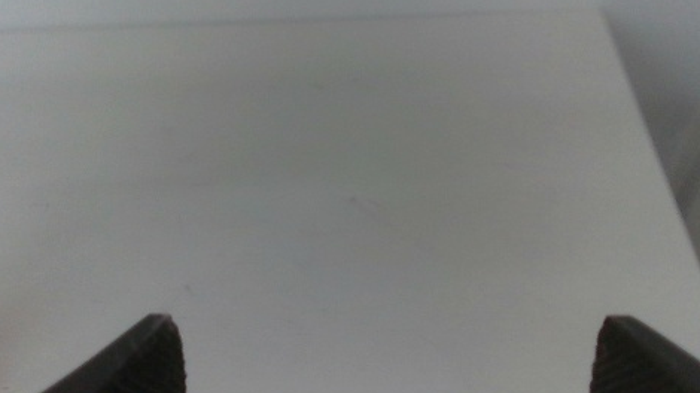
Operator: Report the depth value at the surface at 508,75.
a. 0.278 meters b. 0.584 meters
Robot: b.
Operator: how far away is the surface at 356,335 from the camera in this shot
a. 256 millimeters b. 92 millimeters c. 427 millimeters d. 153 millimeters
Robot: c.
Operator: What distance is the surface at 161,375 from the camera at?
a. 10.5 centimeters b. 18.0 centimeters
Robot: a.
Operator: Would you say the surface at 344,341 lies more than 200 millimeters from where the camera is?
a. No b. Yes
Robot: b.
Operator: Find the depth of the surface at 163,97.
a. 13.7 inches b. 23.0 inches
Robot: b.
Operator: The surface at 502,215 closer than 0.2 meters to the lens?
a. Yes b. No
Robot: b.
